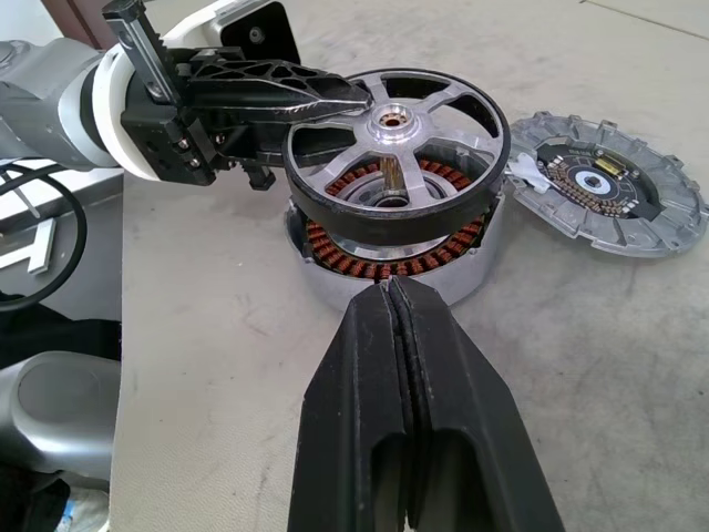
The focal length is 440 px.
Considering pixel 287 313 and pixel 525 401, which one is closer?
pixel 525 401

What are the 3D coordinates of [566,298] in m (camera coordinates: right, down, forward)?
(0.088, 0.014, 0.176)

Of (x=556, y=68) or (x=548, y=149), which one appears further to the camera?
(x=556, y=68)

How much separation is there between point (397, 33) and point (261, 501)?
0.35m

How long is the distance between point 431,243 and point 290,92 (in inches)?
2.94

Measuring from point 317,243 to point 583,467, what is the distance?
0.395 feet

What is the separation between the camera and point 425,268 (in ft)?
0.54

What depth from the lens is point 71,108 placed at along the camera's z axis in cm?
19.4

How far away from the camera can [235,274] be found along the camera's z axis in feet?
0.71

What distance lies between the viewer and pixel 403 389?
0.07 meters

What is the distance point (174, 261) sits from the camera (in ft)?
0.77

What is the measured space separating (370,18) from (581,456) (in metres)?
0.39

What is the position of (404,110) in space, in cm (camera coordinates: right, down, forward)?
(2.0, -5.5, 15.6)

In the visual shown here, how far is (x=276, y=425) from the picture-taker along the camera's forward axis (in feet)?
0.54

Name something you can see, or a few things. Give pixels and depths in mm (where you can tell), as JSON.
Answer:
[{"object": "motor housing", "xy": [399, 266]}, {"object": "lid", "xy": [606, 181], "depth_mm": 196}, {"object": "spoked rotor", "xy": [394, 139], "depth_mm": 153}]

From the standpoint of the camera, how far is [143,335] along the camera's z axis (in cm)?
20.5

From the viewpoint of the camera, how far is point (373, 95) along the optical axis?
0.16 metres

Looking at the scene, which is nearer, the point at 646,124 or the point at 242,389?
the point at 242,389
